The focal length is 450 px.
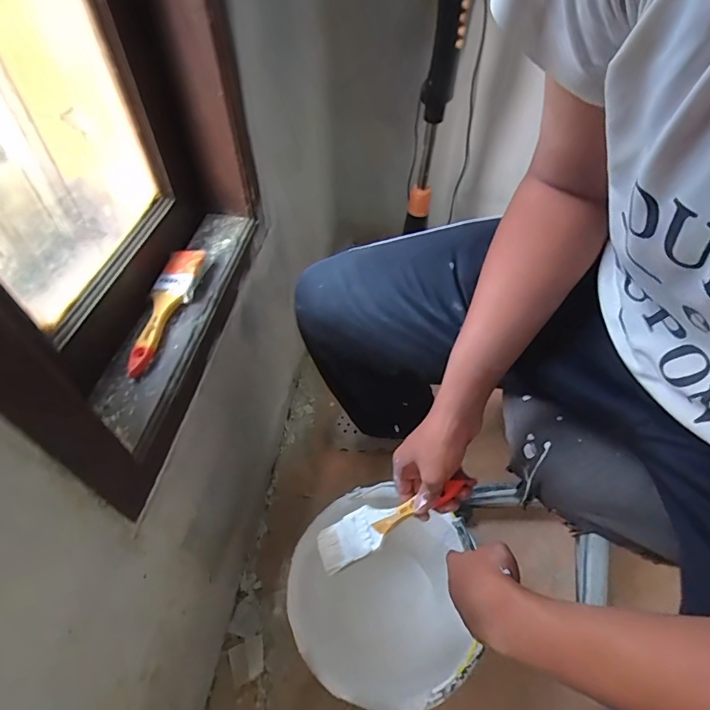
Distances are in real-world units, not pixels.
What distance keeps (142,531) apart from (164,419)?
0.377 feet

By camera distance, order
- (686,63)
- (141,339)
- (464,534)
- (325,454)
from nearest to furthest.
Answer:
(686,63) → (141,339) → (464,534) → (325,454)

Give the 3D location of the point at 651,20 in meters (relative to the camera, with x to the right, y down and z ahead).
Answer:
(0.137, -0.155, 0.207)

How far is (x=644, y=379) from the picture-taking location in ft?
1.217

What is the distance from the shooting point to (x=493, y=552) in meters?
0.417

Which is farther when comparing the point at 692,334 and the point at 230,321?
the point at 230,321

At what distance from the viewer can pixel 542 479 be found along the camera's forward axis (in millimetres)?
488

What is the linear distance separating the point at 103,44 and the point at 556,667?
673 mm

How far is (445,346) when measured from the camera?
51.7 centimetres

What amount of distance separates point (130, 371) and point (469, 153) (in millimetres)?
953

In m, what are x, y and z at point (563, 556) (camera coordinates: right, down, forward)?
(0.395, 0.381, 0.846)

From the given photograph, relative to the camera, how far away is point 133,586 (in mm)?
459

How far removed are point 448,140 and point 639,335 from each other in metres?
0.845

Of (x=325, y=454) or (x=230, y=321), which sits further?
(x=325, y=454)

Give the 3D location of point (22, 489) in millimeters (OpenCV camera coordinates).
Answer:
(-220, 89, 295)

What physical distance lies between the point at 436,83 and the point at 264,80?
30.8cm

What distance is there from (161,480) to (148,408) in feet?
0.266

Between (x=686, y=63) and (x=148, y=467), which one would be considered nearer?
(x=686, y=63)

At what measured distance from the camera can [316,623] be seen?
62.0cm

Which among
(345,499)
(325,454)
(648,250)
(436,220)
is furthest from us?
(436,220)

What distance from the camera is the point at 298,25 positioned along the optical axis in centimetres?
79.9

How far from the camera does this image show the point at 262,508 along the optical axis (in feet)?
2.954

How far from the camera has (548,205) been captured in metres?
0.409
